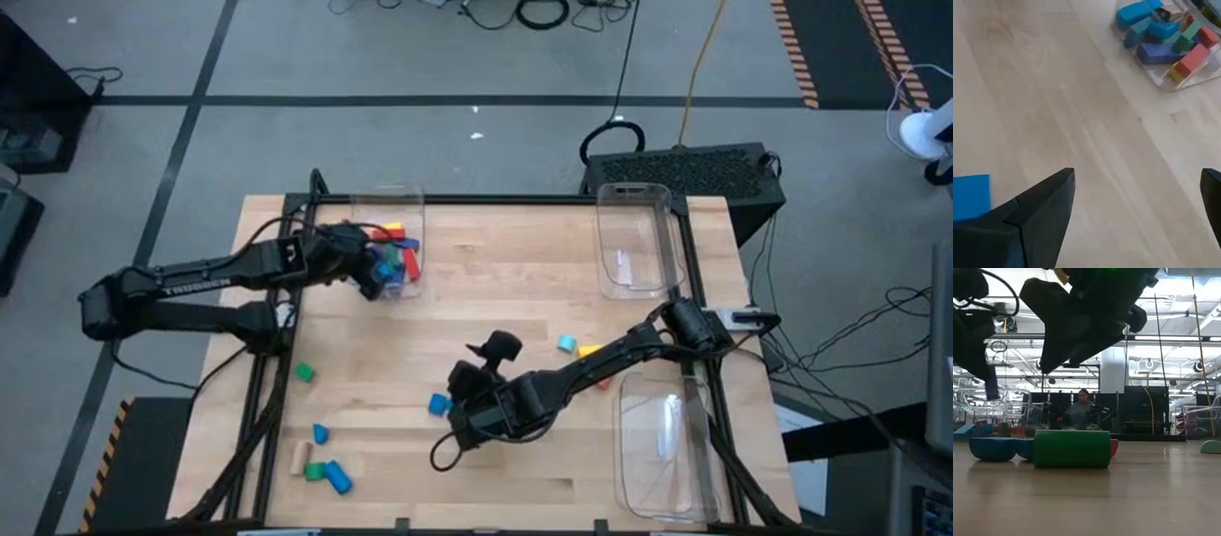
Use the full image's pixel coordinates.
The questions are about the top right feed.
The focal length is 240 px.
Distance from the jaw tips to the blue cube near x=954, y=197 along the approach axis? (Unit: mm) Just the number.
35

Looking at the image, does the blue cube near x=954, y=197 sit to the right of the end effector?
no

